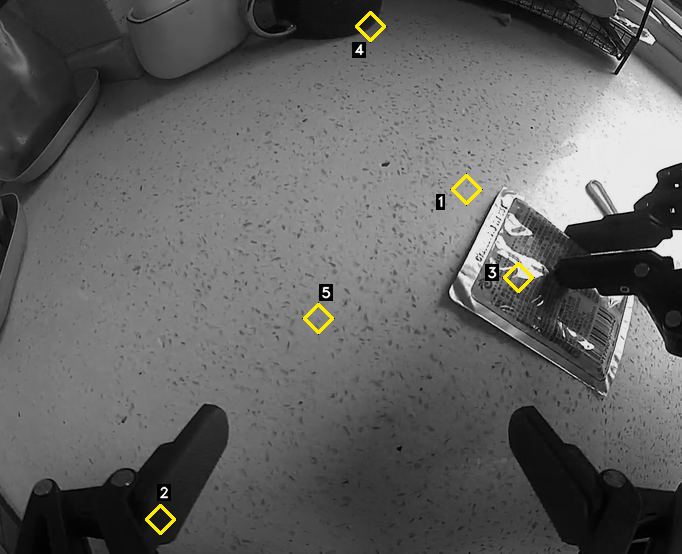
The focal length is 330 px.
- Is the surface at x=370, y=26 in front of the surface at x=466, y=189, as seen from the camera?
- no
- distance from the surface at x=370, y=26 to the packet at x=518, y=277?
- 22.2 cm
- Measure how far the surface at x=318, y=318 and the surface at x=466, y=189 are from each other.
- 9.7 cm
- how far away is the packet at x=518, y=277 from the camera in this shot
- 13.7 cm
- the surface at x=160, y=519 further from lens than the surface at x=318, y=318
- no
